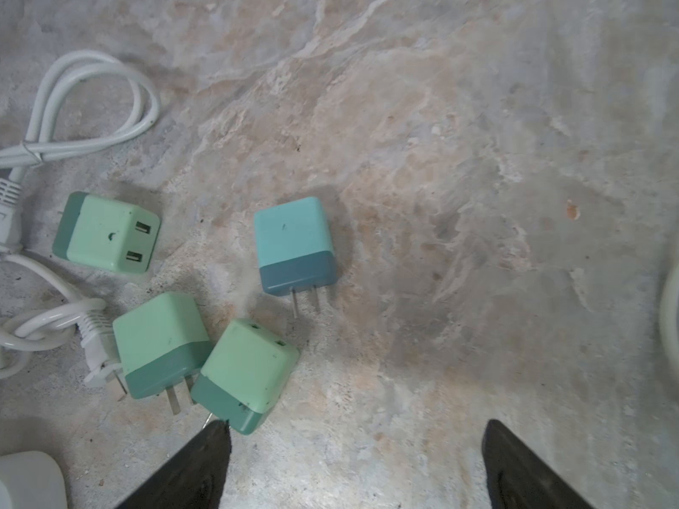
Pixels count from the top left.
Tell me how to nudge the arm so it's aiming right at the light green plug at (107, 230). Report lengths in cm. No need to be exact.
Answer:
14 to the left and 3 up
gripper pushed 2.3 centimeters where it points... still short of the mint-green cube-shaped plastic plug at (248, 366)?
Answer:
Yes.
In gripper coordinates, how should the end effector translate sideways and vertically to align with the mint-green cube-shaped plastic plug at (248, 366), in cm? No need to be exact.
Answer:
5 to the left and 2 down
